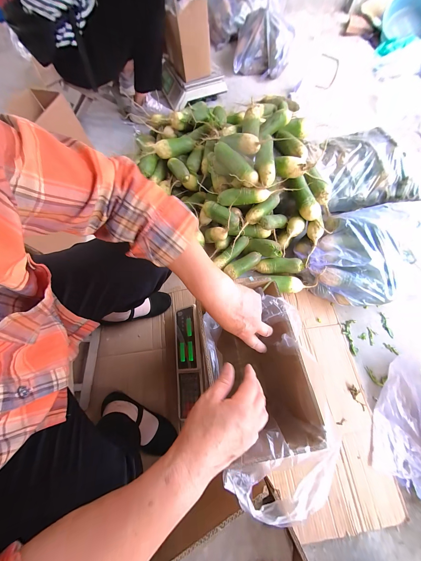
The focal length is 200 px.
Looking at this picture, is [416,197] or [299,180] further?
[416,197]

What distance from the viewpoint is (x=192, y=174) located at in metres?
0.80

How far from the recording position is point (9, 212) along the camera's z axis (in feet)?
0.50

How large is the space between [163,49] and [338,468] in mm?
2021

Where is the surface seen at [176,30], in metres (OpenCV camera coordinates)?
(-0.169, -1.256, 1.009)

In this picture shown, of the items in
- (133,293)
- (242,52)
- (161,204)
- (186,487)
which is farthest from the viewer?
(242,52)

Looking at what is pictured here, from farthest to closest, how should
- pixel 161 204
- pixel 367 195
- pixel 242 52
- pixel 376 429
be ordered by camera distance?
1. pixel 242 52
2. pixel 367 195
3. pixel 376 429
4. pixel 161 204

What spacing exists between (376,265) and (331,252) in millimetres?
133

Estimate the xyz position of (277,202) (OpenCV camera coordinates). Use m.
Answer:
(0.236, -0.279, 0.717)

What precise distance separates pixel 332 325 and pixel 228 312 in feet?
1.91

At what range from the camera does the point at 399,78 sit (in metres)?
1.35

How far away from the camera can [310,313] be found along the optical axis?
72.5cm

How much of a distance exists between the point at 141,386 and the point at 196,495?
0.51 metres

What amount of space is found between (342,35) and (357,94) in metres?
0.94

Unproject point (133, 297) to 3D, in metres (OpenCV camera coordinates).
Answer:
(-0.154, 0.033, 0.404)

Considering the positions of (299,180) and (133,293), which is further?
(299,180)

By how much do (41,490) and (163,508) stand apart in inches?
7.31

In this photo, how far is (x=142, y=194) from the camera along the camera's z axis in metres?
0.25

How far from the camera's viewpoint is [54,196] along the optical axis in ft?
0.63

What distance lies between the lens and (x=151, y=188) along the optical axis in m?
0.26

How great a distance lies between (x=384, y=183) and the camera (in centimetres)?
77.9

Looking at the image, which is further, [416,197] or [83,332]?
[416,197]

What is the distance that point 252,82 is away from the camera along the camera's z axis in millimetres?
1353
